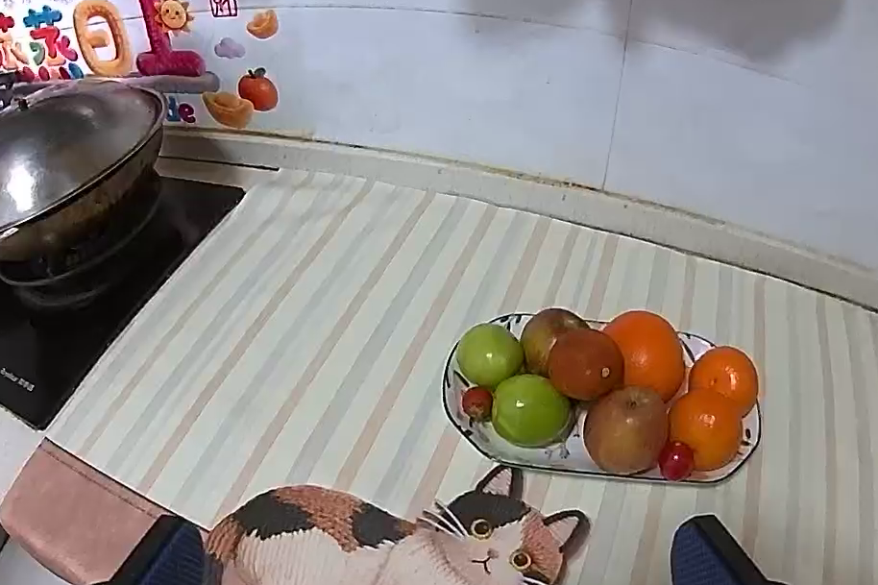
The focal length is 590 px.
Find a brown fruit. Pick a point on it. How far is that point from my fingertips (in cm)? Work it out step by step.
Where the fingertips would meet: pixel (432, 502), depth ≈ 13.1 cm
Brown fruit: pixel (624, 424), depth ≈ 40.0 cm
Ahead = object depth − fingertip depth = 40.0 − 13.1 = 26.9 cm
Right of the fingertips ≈ 13.5 cm
Down from the fingertips ≈ 1.9 cm
Straight-line distance = √(ahead² + right² + down²) = √(26.9² + 13.5² + 1.9²) = 30.2 cm
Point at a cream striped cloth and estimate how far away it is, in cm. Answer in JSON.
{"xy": [294, 350], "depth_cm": 55.6}
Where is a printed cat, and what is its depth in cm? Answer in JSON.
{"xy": [321, 558], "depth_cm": 42.0}
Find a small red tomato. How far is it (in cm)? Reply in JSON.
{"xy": [678, 462], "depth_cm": 41.0}
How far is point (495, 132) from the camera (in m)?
0.63
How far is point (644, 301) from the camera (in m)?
0.58
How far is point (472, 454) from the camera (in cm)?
47.7
